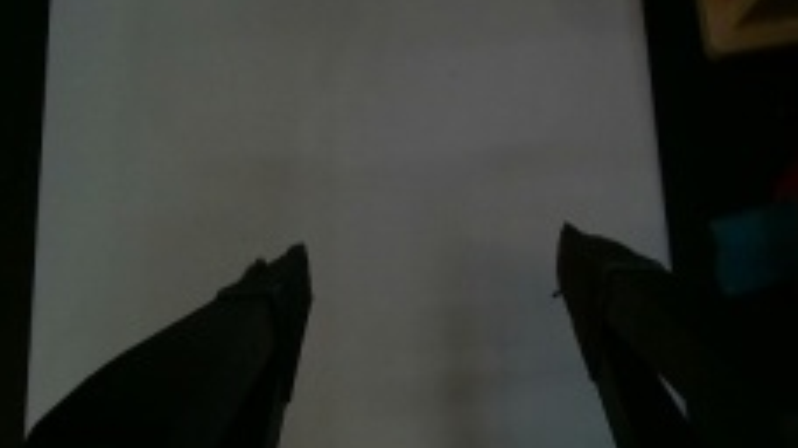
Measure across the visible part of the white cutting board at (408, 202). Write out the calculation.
Real span ≈ 25.2 cm
Endpoints: (43, 202), (659, 202)
Span in the image = 659 - 43 = 616 px
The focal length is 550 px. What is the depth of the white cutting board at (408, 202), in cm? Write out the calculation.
Distance = focal length · real span / span in the image = 550 · 25.2 / 616 = 22.5 cm
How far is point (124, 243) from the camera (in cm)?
22.5
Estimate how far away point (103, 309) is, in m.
0.222
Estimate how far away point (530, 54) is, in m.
0.223
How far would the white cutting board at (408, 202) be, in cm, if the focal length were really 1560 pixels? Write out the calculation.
Distance = focal length · real span / span in the image = 1560 · 25.2 / 616 = 63.8 cm
